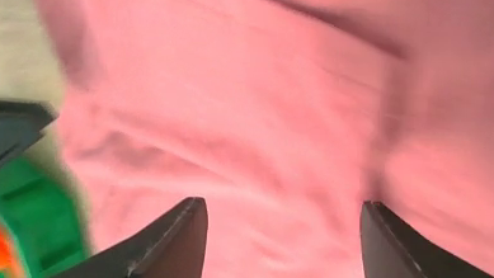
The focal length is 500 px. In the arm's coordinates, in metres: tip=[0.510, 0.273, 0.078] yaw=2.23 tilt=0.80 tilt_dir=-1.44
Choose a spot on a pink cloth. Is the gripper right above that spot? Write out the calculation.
Pink cloth: pixel (286, 59)
Spot straight below the gripper: (374, 147)
Offset right in the image ≈ -0.039 m
Offset up in the image ≈ 0.026 m
Image right, in the arm's axes = (cos(yaw), sin(yaw)) = (cos(2.23), sin(2.23)) = (-0.612, 0.790)
Image up, in the arm's axes = (-sin(yaw), cos(yaw)) = (-0.790, -0.612)
Move = offset right × image right + offset up × image up = -0.039 × (-0.612, 0.790) + 0.026 × (-0.790, -0.612) = (0.003, -0.047) m
Target = tip + move = (0.510, 0.273) + (0.003, -0.047) = (0.513, 0.226) m
Length of the move = √(0.003² + (-0.047)²) = 0.047 m
Lined up (within 0.02 m)? 0.047 ≥ 0.02, so no
